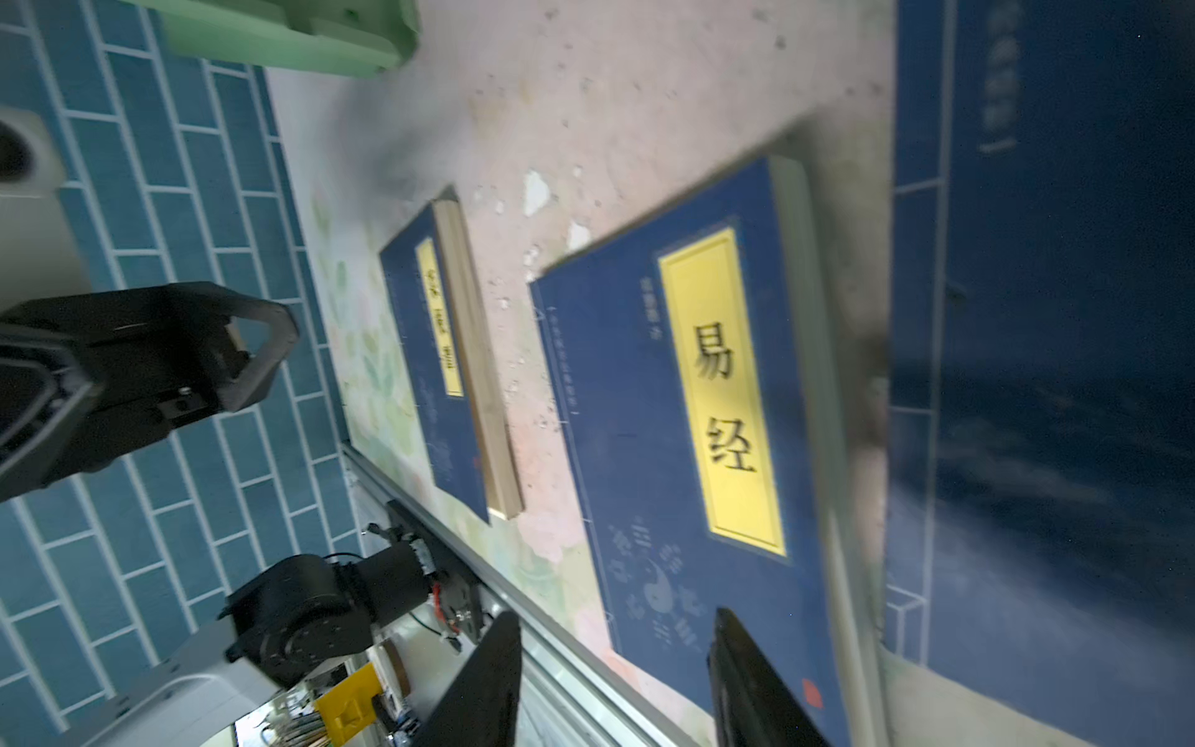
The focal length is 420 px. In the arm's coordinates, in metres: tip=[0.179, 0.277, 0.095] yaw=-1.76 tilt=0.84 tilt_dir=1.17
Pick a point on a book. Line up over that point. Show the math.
Book: at (686, 315)
Going straight down, the gripper lands at: (747, 515)
Offset right in the image: about -0.028 m
Offset up in the image: about 0.057 m
Image right, in the arm's axes = (cos(yaw), sin(yaw)) = (cos(-1.76), sin(-1.76)) = (-0.188, -0.982)
Image up, in the arm's axes = (-sin(yaw), cos(yaw)) = (0.982, -0.188)
Move = offset right * image right + offset up * image up = -0.028 * (-0.188, -0.982) + 0.057 * (0.982, -0.188) = (0.061, 0.017) m
Target = tip + move = (0.179, 0.277) + (0.061, 0.017) = (0.240, 0.294) m
Length of the move = sqrt(0.061^2 + 0.017^2) = 0.063 m
Lined up to begin with (within 0.02 m)? 0.063 >= 0.02, so no
